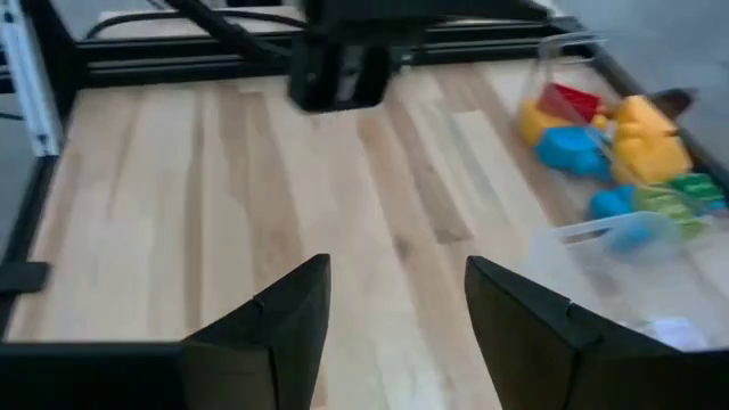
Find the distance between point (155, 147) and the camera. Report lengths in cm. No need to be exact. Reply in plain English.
Point (155, 147) has a depth from the camera of 41 centimeters.

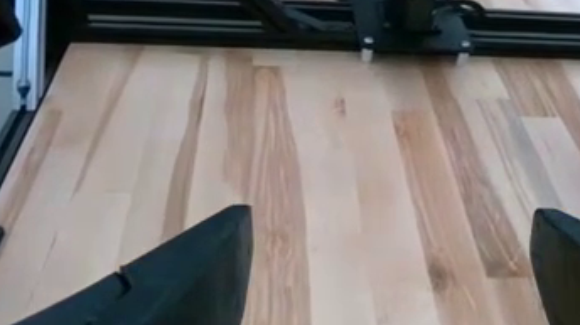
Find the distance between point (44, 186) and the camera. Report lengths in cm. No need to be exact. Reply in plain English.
Point (44, 186) has a depth from the camera of 45 centimeters.

